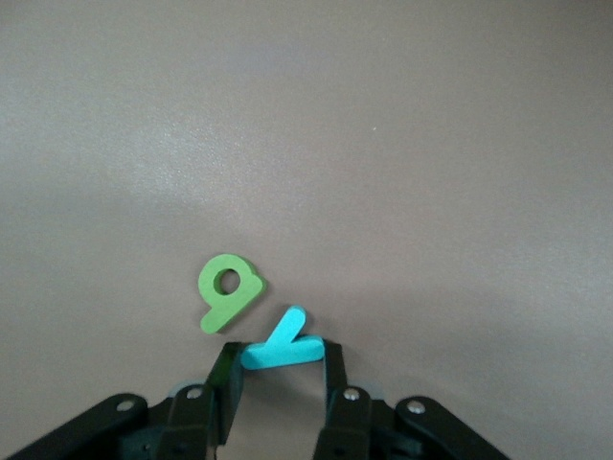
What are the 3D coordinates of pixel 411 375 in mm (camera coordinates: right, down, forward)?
(43, 61, 157)

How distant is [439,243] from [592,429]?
0.098m

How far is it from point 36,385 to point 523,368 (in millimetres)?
214

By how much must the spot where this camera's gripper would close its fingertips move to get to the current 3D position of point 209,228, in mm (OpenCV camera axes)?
(-33, -61, 0)

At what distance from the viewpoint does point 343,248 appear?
0.160 metres

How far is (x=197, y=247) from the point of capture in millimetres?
164

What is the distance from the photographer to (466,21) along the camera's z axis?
16.2 centimetres

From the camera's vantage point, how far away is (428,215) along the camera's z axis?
159mm

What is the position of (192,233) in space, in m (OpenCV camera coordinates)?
(-0.051, 0.001, 0.165)

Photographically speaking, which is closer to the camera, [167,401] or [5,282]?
[167,401]

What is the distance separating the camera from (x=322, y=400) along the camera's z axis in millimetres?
158

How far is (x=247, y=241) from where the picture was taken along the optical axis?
0.535ft

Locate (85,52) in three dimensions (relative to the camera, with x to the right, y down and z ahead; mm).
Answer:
(-104, -84, 171)

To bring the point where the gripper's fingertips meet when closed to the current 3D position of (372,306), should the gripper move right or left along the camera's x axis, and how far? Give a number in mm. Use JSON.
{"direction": "right", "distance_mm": 38}

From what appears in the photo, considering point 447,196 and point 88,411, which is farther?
point 447,196

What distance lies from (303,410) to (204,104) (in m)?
0.142

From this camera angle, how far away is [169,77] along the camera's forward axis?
0.553ft

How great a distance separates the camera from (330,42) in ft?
0.540

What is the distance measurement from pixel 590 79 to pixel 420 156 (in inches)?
3.15

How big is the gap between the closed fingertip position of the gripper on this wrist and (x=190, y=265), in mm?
61

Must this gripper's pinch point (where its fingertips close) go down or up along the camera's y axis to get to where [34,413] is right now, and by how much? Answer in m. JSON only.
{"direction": "down", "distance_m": 0.022}

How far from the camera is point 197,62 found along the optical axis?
0.168m

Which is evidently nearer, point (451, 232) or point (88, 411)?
point (88, 411)

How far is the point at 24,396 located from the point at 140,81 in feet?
0.499

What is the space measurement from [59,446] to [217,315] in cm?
6.9
